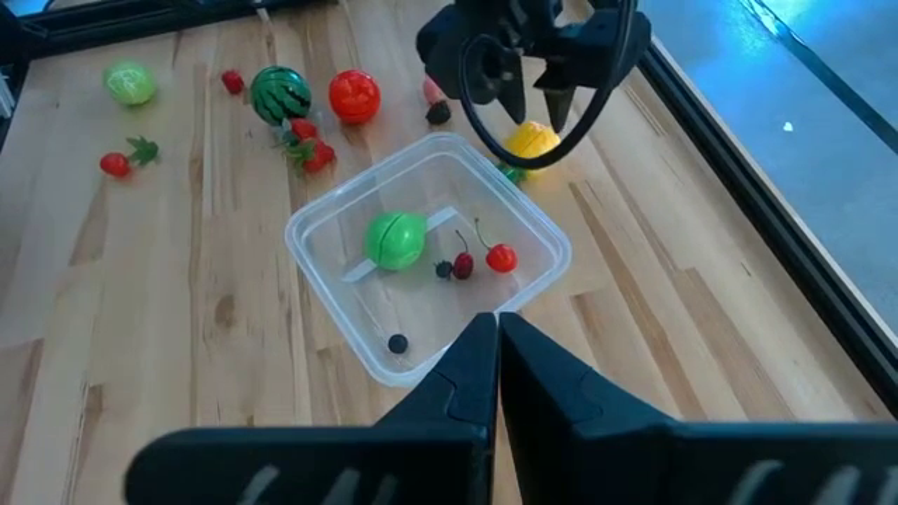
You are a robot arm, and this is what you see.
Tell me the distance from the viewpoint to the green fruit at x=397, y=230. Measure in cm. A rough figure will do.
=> 37cm
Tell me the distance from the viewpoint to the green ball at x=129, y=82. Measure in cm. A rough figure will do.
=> 51cm
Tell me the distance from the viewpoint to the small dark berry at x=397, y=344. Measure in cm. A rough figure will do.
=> 36cm
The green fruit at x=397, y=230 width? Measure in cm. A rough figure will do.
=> 5cm
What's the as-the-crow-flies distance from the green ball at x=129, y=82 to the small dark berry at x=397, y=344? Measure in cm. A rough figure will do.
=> 44cm
